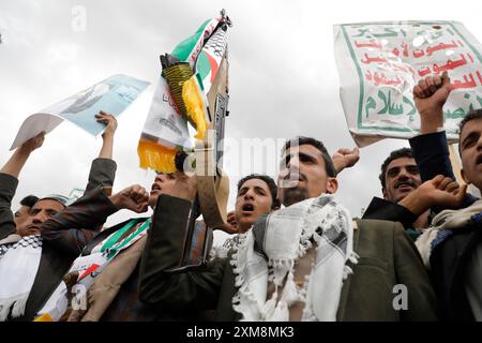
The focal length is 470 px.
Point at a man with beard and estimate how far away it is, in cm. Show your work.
Position in the image: (294, 257)
Edge pixels: (146, 249), (422, 264)
Size in the image = √((422 − 146)² + (264 − 249)²) = 276 px
Actual size ≈ 83.9 cm
Depth = focal length × actual size ÷ size in the image = 470 × 83.9 ÷ 276 = 142.9 cm
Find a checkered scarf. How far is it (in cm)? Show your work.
Position in the image: (282, 257)
Edge pixels: (241, 313), (345, 209)
Size in the image = √((345 − 241)² + (313 − 209)²) = 147 px
Actual size ≈ 44.1 cm
Depth = focal length × actual size ÷ size in the image = 470 × 44.1 ÷ 147 = 141.0 cm
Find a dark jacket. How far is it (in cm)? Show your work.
Position in the image: (221, 287)
Edge pixels: (141, 264), (428, 281)
Size in the image = √((428 − 141)² + (281 − 264)²) = 288 px
Actual size ≈ 88.5 cm
Depth = focal length × actual size ÷ size in the image = 470 × 88.5 ÷ 288 = 144.4 cm
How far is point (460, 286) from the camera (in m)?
1.32
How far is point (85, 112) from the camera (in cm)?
220.0
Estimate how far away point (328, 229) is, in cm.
144.5
